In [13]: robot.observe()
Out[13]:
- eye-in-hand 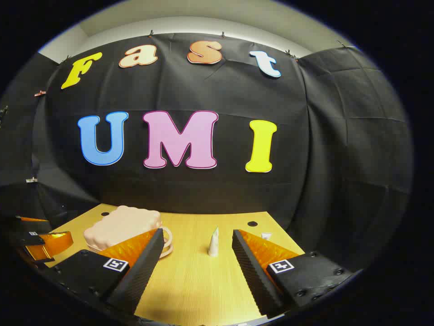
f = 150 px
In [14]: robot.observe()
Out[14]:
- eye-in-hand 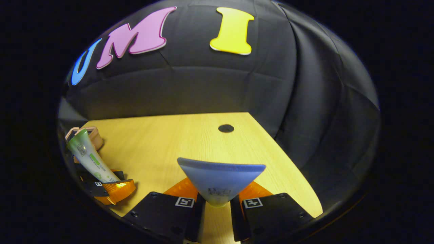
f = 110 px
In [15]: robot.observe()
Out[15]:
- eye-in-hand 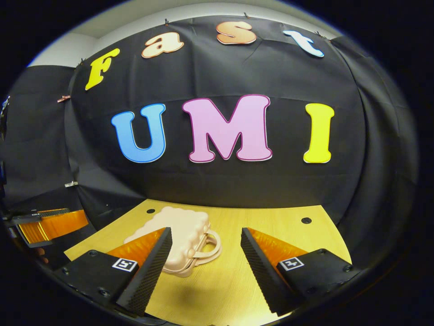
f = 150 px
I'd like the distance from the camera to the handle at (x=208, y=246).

roughly 0.490 m

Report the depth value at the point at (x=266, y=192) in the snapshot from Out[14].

roughly 0.082 m

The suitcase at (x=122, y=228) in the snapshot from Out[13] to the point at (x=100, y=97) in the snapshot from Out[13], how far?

roughly 0.732 m

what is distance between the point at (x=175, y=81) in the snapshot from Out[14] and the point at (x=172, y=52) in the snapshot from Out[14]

roughly 0.132 m

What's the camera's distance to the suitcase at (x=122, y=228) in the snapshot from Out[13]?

roughly 0.351 m

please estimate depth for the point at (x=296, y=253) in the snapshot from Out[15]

roughly 0.078 m

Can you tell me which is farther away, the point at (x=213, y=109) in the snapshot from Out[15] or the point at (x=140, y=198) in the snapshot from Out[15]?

the point at (x=140, y=198) in the snapshot from Out[15]

